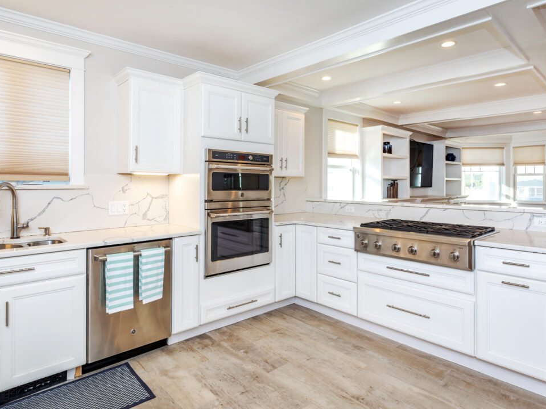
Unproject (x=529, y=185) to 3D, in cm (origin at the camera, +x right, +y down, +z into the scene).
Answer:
(561, -42, 792)

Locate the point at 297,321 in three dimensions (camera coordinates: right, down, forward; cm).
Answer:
(22, 111, 333)

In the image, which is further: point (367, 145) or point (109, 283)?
point (367, 145)

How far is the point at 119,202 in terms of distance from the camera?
2.98 m

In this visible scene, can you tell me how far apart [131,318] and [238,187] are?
1367mm

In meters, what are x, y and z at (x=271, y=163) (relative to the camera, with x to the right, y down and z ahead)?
(-0.02, -0.39, 3.36)

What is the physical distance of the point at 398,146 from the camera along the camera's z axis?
5.89 meters

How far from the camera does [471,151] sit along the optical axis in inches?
319

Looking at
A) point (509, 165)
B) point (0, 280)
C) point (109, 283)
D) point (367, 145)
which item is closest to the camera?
point (0, 280)

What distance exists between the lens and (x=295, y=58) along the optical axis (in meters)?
3.25

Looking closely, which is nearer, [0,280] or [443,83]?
[0,280]

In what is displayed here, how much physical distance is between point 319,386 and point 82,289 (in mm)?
1671

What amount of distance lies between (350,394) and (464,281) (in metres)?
1.11

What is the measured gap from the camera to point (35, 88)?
256cm

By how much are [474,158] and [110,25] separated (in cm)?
799

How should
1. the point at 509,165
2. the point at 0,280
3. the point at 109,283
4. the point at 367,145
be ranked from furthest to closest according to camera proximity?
the point at 509,165 → the point at 367,145 → the point at 109,283 → the point at 0,280

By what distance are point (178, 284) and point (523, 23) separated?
9.93 feet

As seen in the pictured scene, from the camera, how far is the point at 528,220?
2850 mm

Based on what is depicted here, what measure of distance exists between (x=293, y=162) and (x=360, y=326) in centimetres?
189

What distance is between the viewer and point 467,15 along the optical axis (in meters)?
2.23

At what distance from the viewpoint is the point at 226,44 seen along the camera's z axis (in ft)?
10.1

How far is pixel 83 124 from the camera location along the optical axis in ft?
9.06

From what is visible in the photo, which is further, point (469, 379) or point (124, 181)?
point (124, 181)
